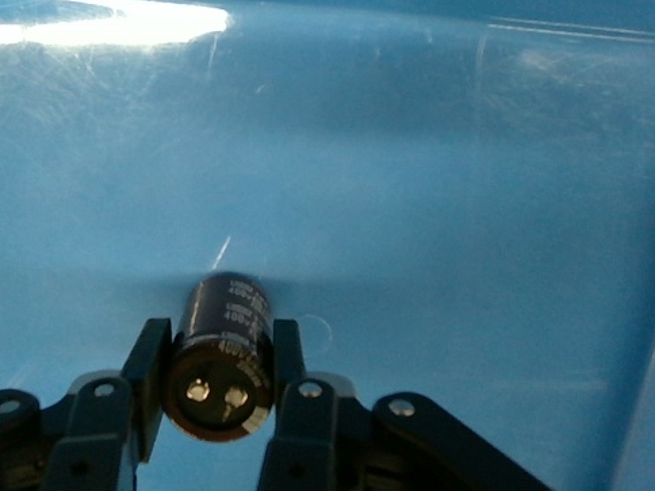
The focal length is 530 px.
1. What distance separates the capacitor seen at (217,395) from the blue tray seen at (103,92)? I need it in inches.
roughly 3.8 in
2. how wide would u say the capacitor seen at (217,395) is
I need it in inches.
Close to 1.0 in.
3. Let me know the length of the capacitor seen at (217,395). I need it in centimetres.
Around 5.2 cm, longest side.
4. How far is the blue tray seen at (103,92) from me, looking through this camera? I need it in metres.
0.168 m, roughly.
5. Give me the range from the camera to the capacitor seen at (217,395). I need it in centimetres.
Around 13.5 cm.
